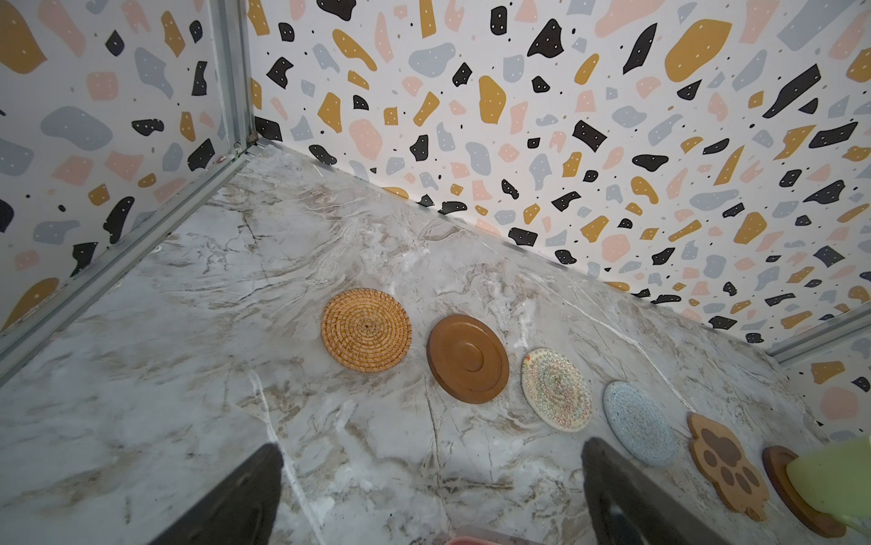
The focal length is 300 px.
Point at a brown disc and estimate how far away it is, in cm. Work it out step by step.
Location: (467, 356)
Edges: (435, 327), (500, 392)
Apparent span = sqrt((500 - 435)^2 + (392 - 327)^2) = 92 px
Actual span ≈ 10.8 cm
Distance = focal length * actual span / apparent span = 300 * 10.8 / 92 = 35.2 cm
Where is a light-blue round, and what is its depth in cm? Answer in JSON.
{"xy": [636, 421], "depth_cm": 42.1}
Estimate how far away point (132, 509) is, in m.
0.218
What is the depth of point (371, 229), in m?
0.473
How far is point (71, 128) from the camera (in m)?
0.293
